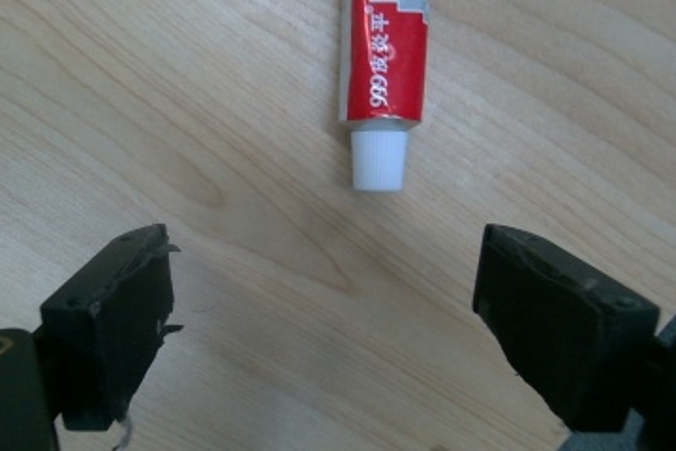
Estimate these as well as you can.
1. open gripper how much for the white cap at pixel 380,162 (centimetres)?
1.3cm
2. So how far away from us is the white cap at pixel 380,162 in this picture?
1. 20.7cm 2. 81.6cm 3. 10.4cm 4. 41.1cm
3. 10.4cm
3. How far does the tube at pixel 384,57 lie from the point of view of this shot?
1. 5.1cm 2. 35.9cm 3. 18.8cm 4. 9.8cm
4. 9.8cm
